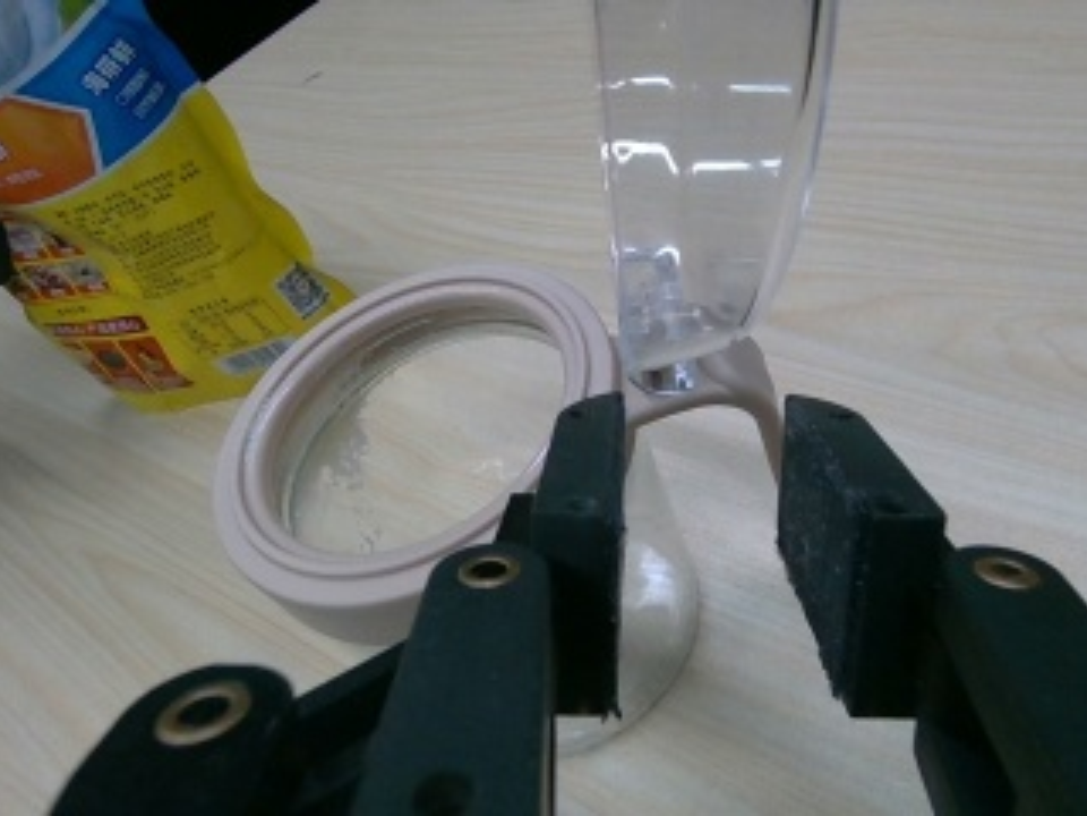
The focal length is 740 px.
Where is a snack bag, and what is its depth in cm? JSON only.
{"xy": [79, 141], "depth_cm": 22.1}
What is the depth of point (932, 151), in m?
0.300
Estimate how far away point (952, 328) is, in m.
0.240
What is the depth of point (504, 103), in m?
0.411
